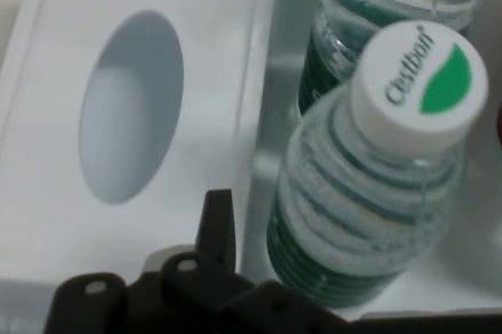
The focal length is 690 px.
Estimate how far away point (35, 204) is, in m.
0.263
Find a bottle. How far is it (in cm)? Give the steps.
Position in the image: (372, 168)
Edges: (290, 138), (459, 187)
Size in pixels = sqrt((459 - 290)**2 + (187 - 138)**2) = 176 px
Physical size ~ 5.2 cm
Depth = focal length * physical size / size in pixels = 690 * 5.2 / 176 = 20.4 cm
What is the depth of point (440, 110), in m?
0.162
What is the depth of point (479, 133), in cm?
36.4
